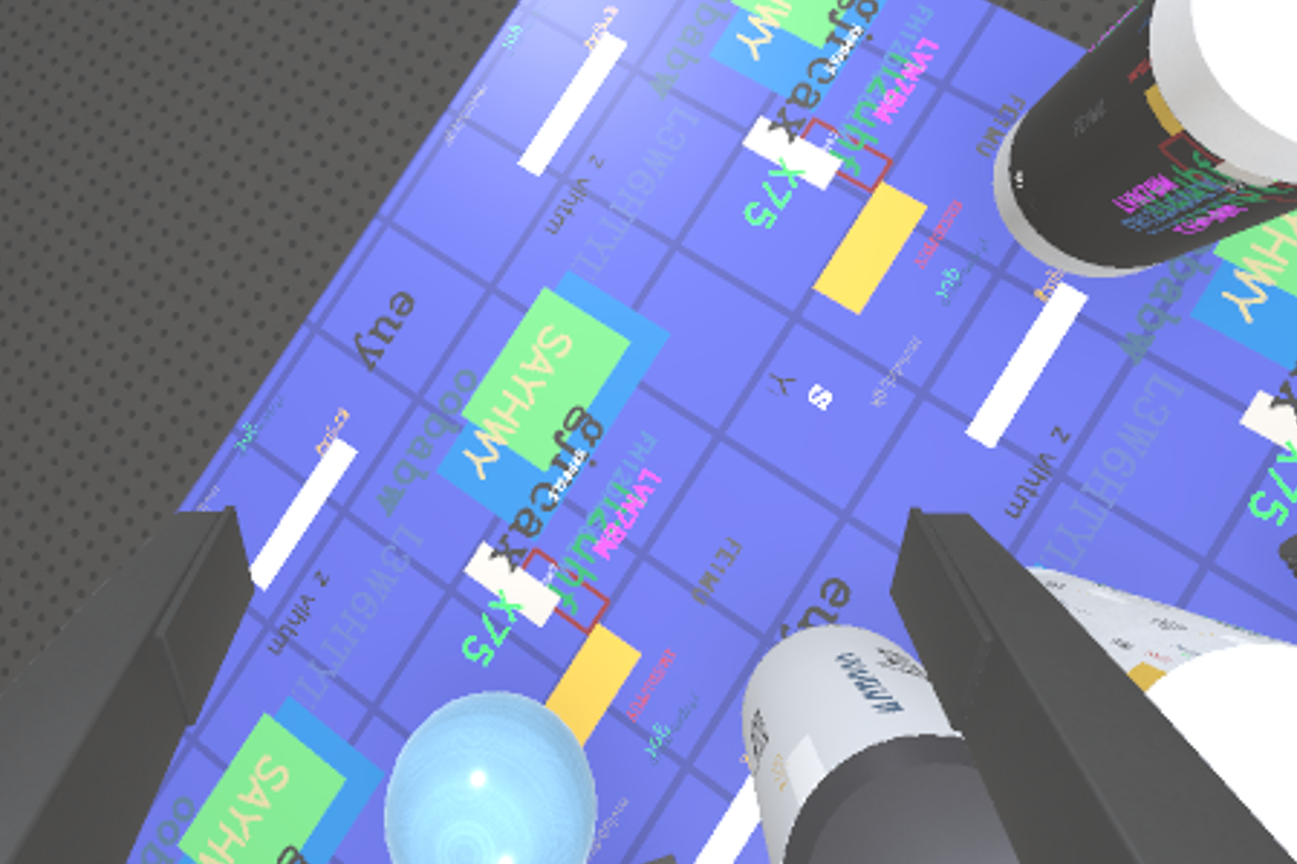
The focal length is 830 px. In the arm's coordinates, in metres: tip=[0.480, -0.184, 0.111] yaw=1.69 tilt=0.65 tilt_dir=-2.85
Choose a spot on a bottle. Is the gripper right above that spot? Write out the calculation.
Bottle: pixel (1208, 91)
Where the gripper would land if lowered vertically: (635, 492)
Offset right in the image ≈ 0.134 m
Offset up in the image ≈ 0.094 m
Image right, in the arm's axes = (cos(yaw), sin(yaw)) = (cos(1.69), sin(1.69)) = (-0.119, 0.993)
Image up, in the arm's axes = (-sin(yaw), cos(yaw)) = (-0.993, -0.119)
Move = offset right · image right + offset up · image up = 0.134 · (-0.119, 0.993) + 0.094 · (-0.993, -0.119) = (-0.109, 0.122) m
Target = tip + move = (0.480, -0.184) + (-0.109, 0.122) = (0.371, -0.062) m
Distance to move = √((-0.109)² + 0.122²) = 0.164 m
Lined up (within 0.02 m)? 0.164 ≥ 0.02, so no
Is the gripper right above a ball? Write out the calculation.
Ball: pixel (489, 813)
Where the gripper would land if lowered vertically: (635, 492)
Offset right in the image ≈ -0.039 m
Offset up in the image ≈ -0.086 m
Image right, in the arm's axes = (cos(yaw), sin(yaw)) = (cos(1.69), sin(1.69)) = (-0.119, 0.993)
Image up, in the arm's axes = (-sin(yaw), cos(yaw)) = (-0.993, -0.119)
Move = offset right · image right + offset up · image up = -0.039 · (-0.119, 0.993) + (-0.086) · (-0.993, -0.119) = (0.090, -0.028) m
Target = tip + move = (0.480, -0.184) + (0.090, -0.028) = (0.570, -0.212) m
Distance to move = √(0.090² + (-0.028)²) = 0.094 m
Lined up (within 0.02 m)? 0.094 ≥ 0.02, so no
